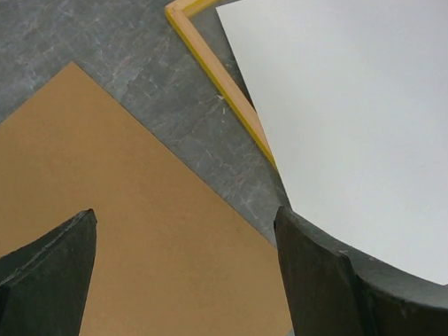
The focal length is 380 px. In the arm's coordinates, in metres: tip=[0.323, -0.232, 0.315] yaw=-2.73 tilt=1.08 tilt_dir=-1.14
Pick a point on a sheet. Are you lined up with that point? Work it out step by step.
Sheet: pixel (413, 125)
Spot straight below the gripper: (198, 238)
Offset right in the image ≈ 0.261 m
Offset up in the image ≈ 0.134 m
Image right, in the arm's axes = (cos(yaw), sin(yaw)) = (cos(-2.73), sin(-2.73)) = (-0.916, -0.400)
Image up, in the arm's axes = (-sin(yaw), cos(yaw)) = (0.400, -0.916)
Move = offset right × image right + offset up × image up = 0.261 × (-0.916, -0.400) + 0.134 × (0.400, -0.916) = (-0.185, -0.227) m
Goal = tip + move = (0.323, -0.232) + (-0.185, -0.227) = (0.138, -0.459) m
Distance to move = √((-0.185)² + (-0.227)²) = 0.293 m
Lined up (within 0.02 m)? 0.293 ≥ 0.02, so no
